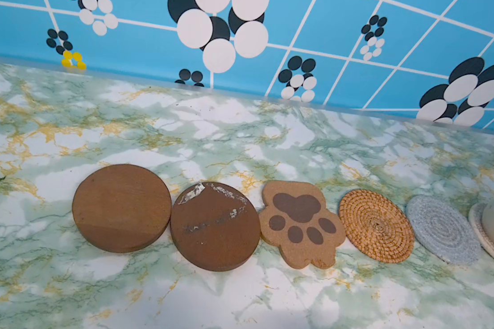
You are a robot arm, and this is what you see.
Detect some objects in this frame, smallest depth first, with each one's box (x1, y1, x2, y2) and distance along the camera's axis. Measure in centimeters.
- brown round coaster: [72, 164, 171, 253], 34.1 cm
- brown round coaster: [170, 182, 260, 271], 35.2 cm
- paw shaped coaster: [259, 181, 346, 269], 38.7 cm
- brown round coaster: [339, 189, 415, 263], 40.9 cm
- gray woven coaster: [406, 195, 481, 265], 42.7 cm

